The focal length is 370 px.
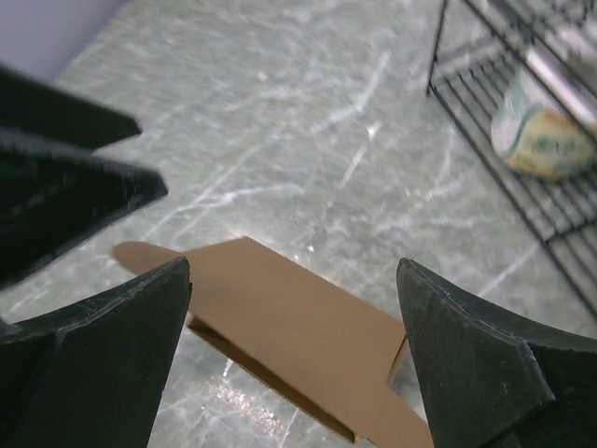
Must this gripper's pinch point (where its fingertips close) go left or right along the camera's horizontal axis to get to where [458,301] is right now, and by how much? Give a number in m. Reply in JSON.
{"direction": "right", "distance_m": 0.047}

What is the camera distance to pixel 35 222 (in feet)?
0.461

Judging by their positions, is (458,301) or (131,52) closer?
(458,301)

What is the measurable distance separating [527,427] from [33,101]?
25.5 centimetres

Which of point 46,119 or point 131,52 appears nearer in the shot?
point 46,119

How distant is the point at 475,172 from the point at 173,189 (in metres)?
0.353

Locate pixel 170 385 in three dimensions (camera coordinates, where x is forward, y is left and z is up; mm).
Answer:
(369, 137, -165)

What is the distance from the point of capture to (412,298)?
13.0cm

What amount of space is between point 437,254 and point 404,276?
24.6 cm

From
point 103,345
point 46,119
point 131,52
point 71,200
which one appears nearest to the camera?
point 103,345

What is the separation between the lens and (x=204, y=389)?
0.361 metres

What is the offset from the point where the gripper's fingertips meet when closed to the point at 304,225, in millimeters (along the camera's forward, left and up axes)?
(257, -4, 15)

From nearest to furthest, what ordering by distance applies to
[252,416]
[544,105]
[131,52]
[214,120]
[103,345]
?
[103,345] < [544,105] < [252,416] < [214,120] < [131,52]

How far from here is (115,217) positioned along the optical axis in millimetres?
157

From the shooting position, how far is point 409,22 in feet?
1.600

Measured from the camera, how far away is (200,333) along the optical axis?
1.094 ft

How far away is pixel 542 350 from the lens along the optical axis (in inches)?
2.40

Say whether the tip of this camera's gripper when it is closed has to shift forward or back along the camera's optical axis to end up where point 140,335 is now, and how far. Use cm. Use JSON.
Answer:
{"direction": "back", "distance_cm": 4.4}

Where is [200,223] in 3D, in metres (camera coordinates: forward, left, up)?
(0.432, 0.124, -0.002)

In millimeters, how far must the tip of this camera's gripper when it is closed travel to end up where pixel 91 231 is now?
86

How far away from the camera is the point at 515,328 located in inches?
3.15

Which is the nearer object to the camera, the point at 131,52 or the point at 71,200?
the point at 71,200

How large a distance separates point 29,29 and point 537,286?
0.757 m

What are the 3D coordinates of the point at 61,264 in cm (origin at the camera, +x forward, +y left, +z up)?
(44.8, 30.1, -5.3)

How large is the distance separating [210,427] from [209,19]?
55.8 cm

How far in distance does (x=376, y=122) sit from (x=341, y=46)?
5.35 inches

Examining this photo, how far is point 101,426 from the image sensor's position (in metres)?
0.086
